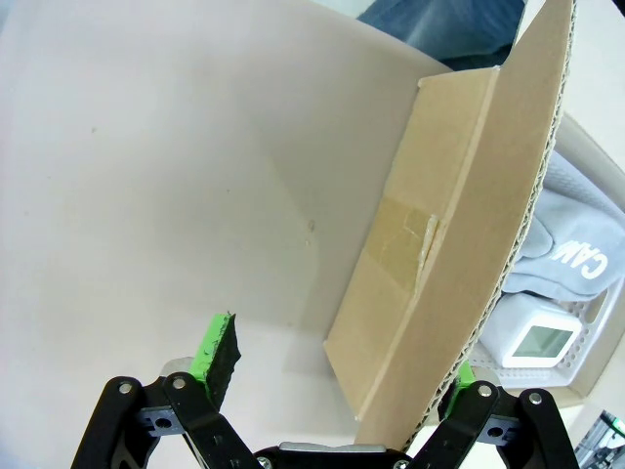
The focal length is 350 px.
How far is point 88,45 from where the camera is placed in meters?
0.20

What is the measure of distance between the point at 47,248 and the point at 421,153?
1.012 feet

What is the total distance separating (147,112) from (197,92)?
41mm

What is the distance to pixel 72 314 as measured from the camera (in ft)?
0.86

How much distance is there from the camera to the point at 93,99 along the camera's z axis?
0.22 metres

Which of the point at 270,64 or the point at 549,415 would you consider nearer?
the point at 549,415

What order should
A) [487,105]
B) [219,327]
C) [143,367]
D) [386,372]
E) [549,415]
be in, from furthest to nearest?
1. [143,367]
2. [386,372]
3. [487,105]
4. [219,327]
5. [549,415]

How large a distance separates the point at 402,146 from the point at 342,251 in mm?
101

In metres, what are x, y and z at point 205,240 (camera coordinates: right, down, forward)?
(-0.085, 0.001, 0.271)

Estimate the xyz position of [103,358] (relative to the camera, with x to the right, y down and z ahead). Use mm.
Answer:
(-197, 111, 280)

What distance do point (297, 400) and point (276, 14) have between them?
0.35 meters

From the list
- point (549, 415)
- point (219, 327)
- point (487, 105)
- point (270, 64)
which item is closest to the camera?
point (549, 415)

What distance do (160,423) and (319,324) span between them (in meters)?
0.23

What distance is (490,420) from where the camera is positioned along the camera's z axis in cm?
8.8

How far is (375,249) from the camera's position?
275 mm

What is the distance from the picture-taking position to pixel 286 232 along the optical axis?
0.28m

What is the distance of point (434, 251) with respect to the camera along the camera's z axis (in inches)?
7.42

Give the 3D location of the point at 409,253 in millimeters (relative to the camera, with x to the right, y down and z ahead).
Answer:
(62, 9, 221)

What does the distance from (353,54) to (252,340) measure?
0.26 metres

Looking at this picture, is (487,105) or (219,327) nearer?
(219,327)

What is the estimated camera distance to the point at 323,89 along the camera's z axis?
0.839ft

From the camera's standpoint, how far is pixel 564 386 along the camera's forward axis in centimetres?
34.5

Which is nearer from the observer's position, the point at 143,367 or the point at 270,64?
the point at 270,64
